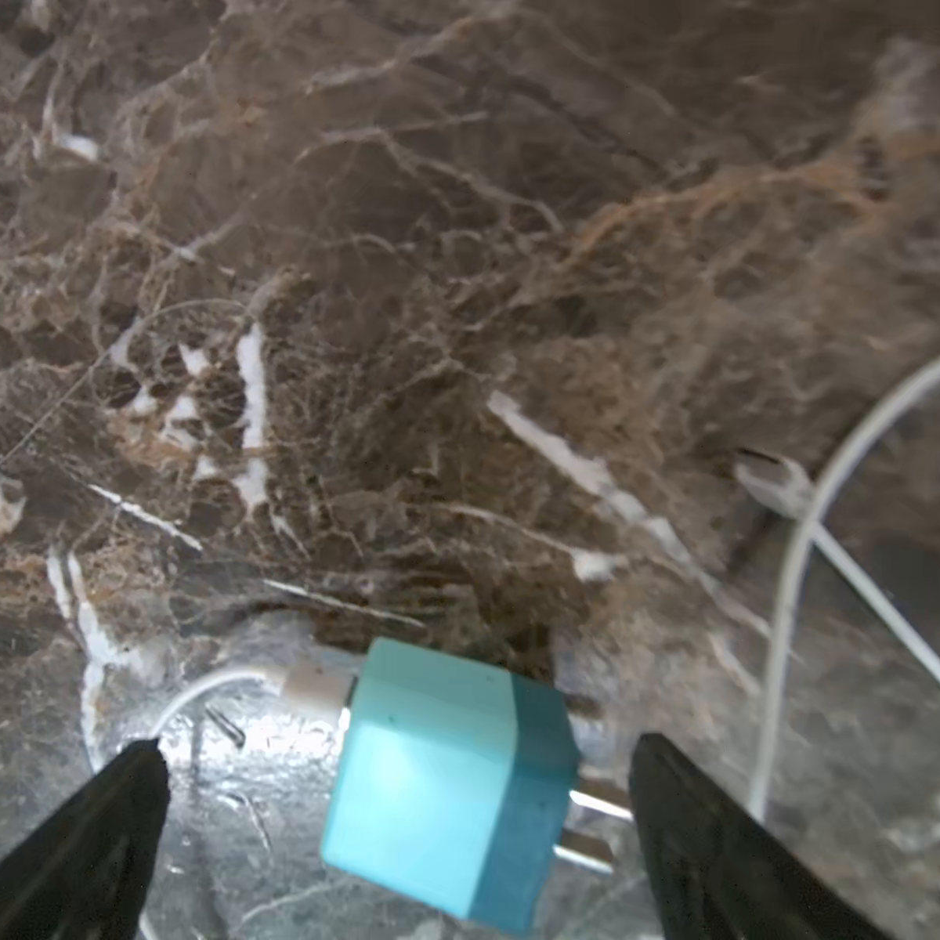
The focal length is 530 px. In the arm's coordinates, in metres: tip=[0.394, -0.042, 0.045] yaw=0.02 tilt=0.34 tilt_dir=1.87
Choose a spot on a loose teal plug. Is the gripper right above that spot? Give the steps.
Loose teal plug: at (448, 785)
Spot straight below the gripper: (402, 738)
Offset right in the image: about 0.009 m
Offset up in the image: about -0.008 m
Image right, in the arm's axes = (cos(yaw), sin(yaw)) = (cos(0.02), sin(0.02)) = (1.000, 0.020)
Image up, in the arm's axes = (-sin(yaw), cos(yaw)) = (-0.020, 1.000)
Move = offset right * image right + offset up * image up = 0.009 * (1.000, 0.020) + (-0.008) * (-0.020, 1.000) = (0.009, -0.008) m
New position = tip + move = (0.394, -0.042) + (0.009, -0.008) = (0.403, -0.050) m
Distance to move = sqrt(0.009^2 + (-0.008)^2) = 0.012 m
Lined up (within 0.02 m)? 0.012 < 0.02, so yes
